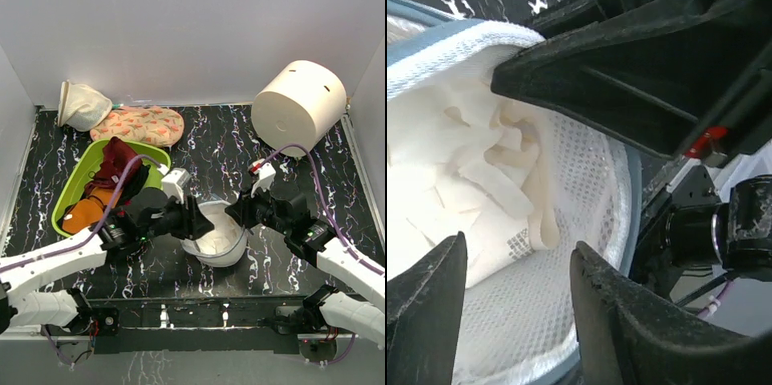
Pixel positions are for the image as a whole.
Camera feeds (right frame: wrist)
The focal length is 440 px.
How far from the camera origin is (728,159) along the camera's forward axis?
0.585 ft

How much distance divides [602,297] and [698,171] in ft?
1.485

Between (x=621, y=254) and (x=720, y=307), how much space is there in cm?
37.2

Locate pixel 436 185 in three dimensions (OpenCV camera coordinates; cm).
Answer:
(-7.1, -0.3, 20.8)

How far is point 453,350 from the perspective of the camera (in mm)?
128

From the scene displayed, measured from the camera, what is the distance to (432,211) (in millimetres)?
211

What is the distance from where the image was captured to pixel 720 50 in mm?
149

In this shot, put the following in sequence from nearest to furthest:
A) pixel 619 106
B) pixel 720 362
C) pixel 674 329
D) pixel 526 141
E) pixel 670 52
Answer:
pixel 720 362 < pixel 674 329 < pixel 670 52 < pixel 619 106 < pixel 526 141

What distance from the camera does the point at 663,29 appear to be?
0.460 ft

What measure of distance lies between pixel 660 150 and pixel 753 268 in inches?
9.76

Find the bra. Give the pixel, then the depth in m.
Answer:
(436,178), 0.206 m

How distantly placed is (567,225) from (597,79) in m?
0.092

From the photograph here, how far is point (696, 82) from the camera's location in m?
0.161

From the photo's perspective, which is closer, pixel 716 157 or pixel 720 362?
pixel 720 362

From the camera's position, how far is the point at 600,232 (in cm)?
21.6

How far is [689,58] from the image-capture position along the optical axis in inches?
6.05

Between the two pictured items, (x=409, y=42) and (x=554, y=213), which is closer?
(x=409, y=42)

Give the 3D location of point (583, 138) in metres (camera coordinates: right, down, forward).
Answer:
(0.001, -0.026, 0.206)
